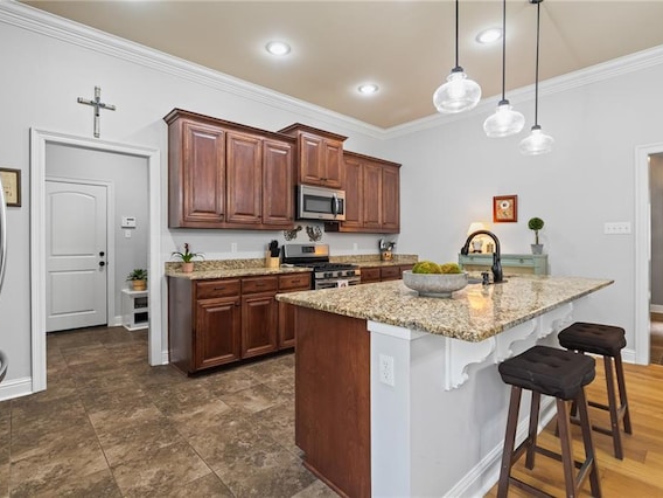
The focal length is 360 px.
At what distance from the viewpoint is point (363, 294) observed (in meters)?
1.85

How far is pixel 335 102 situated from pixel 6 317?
394 centimetres

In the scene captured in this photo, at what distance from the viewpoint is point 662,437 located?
220cm

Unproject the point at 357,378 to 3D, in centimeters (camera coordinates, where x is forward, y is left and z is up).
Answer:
(153, -11, -55)

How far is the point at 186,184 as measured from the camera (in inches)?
128

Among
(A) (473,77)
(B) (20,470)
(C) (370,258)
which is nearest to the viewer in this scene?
(B) (20,470)

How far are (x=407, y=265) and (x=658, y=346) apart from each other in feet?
9.40

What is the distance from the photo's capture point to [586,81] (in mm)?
3804

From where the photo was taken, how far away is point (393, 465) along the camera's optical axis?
1389 mm

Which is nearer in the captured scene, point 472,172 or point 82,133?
point 82,133

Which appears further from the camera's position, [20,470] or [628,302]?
[628,302]

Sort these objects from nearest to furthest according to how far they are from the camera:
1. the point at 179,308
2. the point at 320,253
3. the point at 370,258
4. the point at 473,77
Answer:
the point at 179,308 < the point at 473,77 < the point at 320,253 < the point at 370,258

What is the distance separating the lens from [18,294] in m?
2.66

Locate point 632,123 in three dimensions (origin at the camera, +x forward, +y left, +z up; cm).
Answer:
(358, -290, 121)

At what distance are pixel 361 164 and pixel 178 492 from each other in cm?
427

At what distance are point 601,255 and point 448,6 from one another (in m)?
2.85

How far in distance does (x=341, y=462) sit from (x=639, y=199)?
12.3 feet

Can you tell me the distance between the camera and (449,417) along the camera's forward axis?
1557mm

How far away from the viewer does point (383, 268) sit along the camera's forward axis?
4889mm

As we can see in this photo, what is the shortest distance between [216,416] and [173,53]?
10.4 ft

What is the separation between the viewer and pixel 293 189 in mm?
4139

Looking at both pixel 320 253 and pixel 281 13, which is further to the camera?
pixel 320 253

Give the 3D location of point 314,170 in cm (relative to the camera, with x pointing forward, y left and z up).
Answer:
(424, 21, 93)
